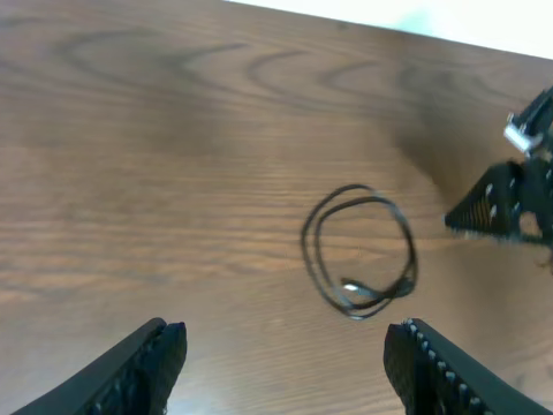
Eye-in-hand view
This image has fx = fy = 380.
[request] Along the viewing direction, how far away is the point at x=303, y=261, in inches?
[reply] ~17.0 in
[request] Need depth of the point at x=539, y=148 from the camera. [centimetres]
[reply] ~33.4 cm
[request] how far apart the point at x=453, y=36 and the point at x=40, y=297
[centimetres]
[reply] ~69.5 cm
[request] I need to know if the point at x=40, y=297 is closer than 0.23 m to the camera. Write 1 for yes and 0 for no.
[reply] 0
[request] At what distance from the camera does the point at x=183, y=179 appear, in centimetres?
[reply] ~40.6 cm
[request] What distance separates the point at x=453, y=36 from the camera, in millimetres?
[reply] ~625 mm
